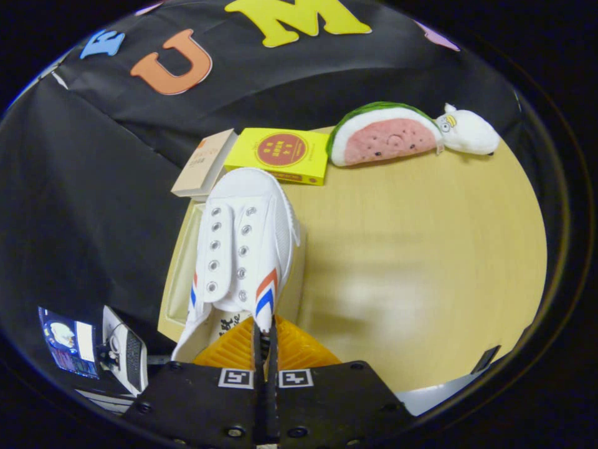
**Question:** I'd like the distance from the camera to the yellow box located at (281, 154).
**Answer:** Its depth is about 47.8 cm.

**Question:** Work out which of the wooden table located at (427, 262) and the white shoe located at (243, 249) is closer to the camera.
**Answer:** The white shoe.

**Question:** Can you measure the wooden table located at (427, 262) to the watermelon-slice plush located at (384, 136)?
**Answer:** Close to 30.7 cm.

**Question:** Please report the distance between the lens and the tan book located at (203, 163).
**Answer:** I'd say 51.7 cm.

